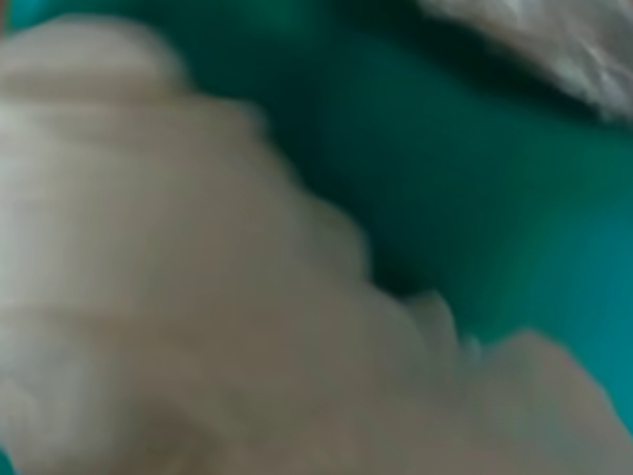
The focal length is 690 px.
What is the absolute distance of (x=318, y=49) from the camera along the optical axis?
0.107m

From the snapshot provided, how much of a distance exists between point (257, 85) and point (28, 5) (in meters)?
0.037

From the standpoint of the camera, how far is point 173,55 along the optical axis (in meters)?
0.109

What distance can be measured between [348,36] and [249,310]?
0.146ft

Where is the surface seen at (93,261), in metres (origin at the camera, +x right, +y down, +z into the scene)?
(-0.032, 0.003, 0.096)

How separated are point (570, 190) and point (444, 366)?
0.033 meters

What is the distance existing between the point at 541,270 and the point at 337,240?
0.033m

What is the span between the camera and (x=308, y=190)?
112mm

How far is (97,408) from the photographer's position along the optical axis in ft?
0.311

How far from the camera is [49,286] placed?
9.6 cm

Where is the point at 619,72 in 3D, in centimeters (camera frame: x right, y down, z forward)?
(4.0, -2.2, 9.2)

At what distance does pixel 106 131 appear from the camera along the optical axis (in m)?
0.099

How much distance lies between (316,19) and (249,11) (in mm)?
11

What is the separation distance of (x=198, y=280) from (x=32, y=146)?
0.032 m

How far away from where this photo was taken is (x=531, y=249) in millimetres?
109

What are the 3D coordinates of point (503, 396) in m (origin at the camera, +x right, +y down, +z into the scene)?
(0.028, 0.024, 0.105)

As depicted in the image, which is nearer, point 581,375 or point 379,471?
point 379,471

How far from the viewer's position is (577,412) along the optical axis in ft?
0.355

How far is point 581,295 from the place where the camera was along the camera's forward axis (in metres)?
0.109
